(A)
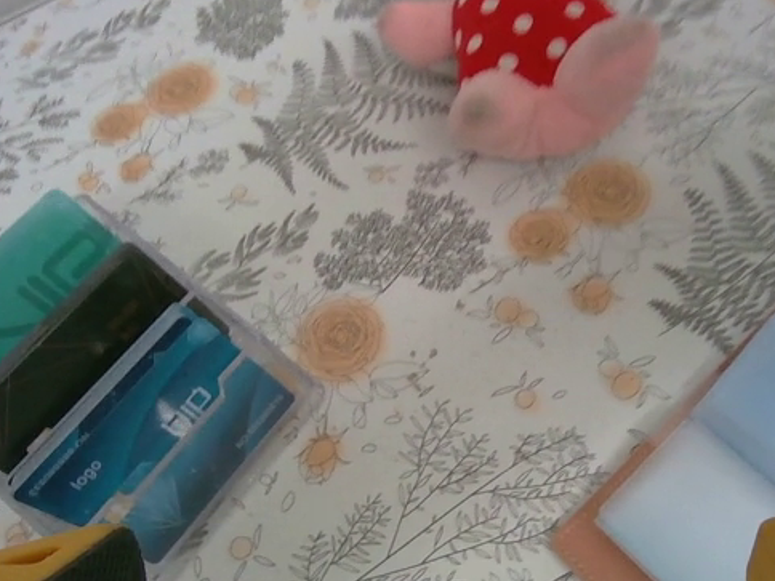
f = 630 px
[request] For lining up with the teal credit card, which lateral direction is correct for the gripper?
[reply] left
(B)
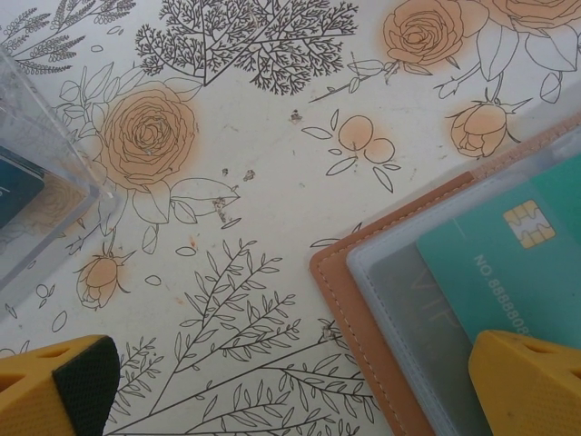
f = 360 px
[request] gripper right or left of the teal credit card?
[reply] left
